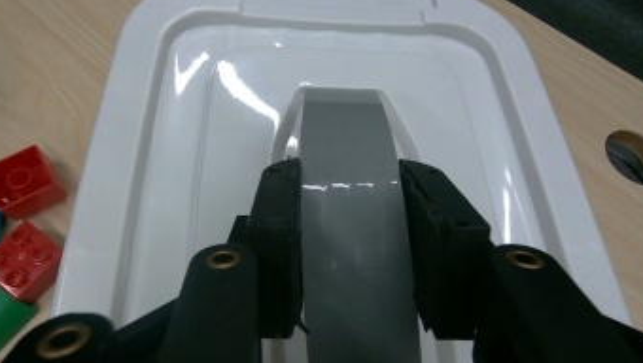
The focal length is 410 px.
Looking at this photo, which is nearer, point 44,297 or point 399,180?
point 399,180

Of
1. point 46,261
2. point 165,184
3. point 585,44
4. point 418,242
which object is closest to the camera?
point 418,242

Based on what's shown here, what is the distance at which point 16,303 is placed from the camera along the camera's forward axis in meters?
0.215

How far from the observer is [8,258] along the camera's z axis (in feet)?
0.719

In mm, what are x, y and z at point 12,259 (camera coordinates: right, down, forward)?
(-167, 42, 219)

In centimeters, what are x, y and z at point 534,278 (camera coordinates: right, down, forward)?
(3.5, 1.6, 6.8)

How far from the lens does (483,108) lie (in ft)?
0.754

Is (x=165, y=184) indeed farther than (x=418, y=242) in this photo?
Yes

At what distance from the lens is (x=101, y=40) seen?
30.6 cm

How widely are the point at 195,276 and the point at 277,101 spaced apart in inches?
6.29

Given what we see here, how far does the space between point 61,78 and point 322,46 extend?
0.197 meters

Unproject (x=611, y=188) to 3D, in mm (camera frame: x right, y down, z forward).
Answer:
(222, 5, 317)

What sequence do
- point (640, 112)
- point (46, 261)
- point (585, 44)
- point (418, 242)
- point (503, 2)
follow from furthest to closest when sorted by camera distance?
1. point (585, 44)
2. point (503, 2)
3. point (640, 112)
4. point (46, 261)
5. point (418, 242)

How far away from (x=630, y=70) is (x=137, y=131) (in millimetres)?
1552

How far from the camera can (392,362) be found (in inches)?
3.48

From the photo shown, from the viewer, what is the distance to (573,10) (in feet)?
4.487

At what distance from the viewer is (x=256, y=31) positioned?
22.9 cm

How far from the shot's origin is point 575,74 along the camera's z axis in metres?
0.362

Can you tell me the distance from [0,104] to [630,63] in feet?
5.277

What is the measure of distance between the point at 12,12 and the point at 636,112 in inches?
20.33

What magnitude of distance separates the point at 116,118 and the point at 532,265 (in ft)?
0.612

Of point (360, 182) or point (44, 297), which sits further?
point (44, 297)

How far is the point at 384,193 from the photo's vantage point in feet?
0.312
